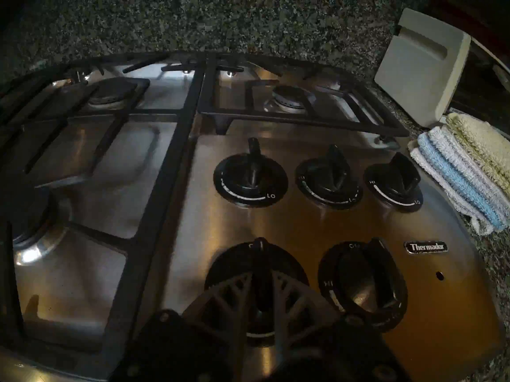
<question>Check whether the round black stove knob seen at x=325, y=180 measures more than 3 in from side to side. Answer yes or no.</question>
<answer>no</answer>
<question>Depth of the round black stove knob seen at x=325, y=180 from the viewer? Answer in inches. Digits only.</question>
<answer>7.6</answer>
